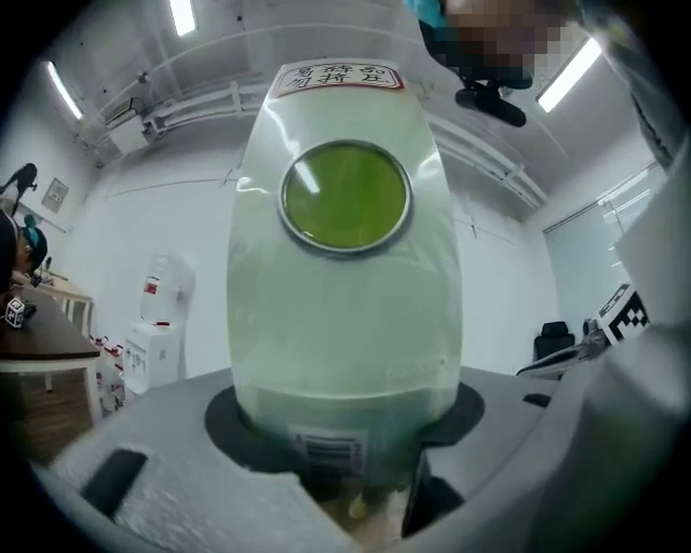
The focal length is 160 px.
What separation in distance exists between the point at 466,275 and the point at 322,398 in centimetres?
163.2

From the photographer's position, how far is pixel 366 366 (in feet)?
0.204

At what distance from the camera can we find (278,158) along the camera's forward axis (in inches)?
2.60

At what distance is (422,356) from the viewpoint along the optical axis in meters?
0.063

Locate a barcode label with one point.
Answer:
(329,448)

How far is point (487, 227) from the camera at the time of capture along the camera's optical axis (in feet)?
4.956

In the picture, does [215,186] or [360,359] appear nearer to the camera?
[360,359]

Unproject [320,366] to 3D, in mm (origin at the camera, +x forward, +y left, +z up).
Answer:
(61, 10, -38)

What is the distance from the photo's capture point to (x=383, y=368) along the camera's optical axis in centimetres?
6.2

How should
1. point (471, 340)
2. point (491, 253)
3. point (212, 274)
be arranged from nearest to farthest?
point (212, 274), point (471, 340), point (491, 253)

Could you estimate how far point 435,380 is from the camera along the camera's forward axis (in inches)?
2.41

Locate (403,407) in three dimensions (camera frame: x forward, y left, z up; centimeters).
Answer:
(6.2, -2.7, -6.3)

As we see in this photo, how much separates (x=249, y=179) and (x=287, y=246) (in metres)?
0.043

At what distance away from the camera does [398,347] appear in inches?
2.48

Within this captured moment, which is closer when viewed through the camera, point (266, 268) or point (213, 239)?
point (266, 268)

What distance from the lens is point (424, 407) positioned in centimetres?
5.9

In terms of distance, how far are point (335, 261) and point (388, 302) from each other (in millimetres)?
27

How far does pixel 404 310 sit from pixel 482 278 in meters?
1.778
